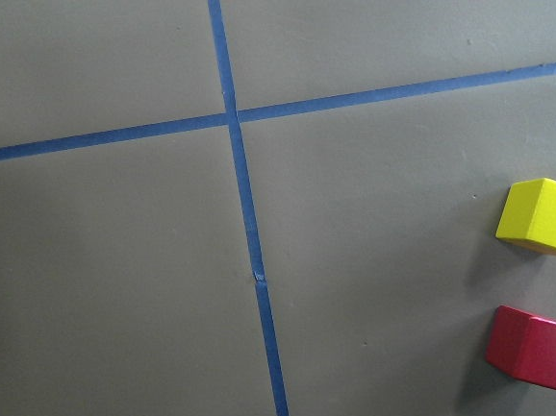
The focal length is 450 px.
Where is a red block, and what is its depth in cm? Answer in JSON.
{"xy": [539, 350], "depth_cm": 32.9}
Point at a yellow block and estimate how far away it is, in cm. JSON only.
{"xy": [551, 216], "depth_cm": 32.8}
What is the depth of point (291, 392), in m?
0.369
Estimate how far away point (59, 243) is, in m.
0.358
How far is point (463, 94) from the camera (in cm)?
37.4
